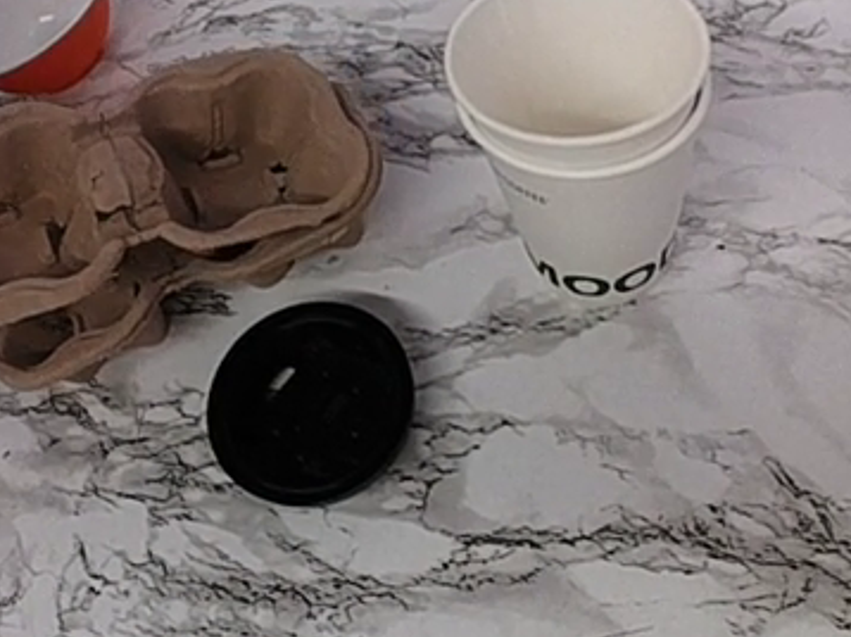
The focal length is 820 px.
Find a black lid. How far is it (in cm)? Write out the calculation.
Location: (310, 402)
Opposite edges: (310, 303), (310, 505)
Size in the image = 505 - 303 = 202 px
Real size ≈ 8.9 cm
Distance from the camera = focal length · real size / size in the image = 820 · 8.9 / 202 = 36.1 cm
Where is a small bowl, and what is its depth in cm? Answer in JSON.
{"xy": [36, 60], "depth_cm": 46.7}
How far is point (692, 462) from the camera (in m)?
0.31
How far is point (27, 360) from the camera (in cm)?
36.0
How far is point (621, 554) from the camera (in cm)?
30.0
